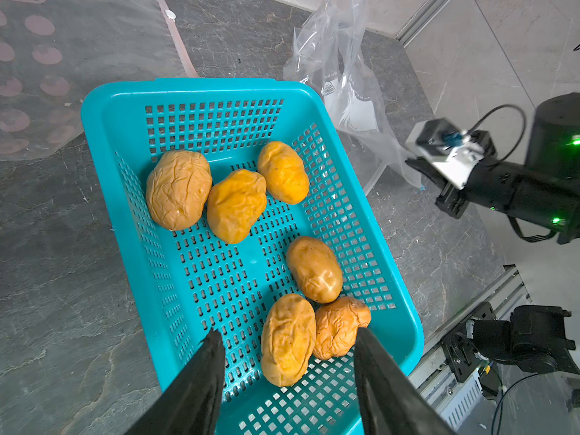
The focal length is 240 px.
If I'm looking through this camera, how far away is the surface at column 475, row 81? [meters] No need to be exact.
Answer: 0.66 meters.
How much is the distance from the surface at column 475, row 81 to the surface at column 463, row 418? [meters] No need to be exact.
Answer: 0.74 meters.
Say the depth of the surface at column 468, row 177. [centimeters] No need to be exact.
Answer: 30 centimeters.
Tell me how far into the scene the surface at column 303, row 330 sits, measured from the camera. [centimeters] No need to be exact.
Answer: 27 centimeters.
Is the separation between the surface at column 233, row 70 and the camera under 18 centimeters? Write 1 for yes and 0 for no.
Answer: 0
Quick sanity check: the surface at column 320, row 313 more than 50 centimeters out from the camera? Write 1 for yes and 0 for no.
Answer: 0
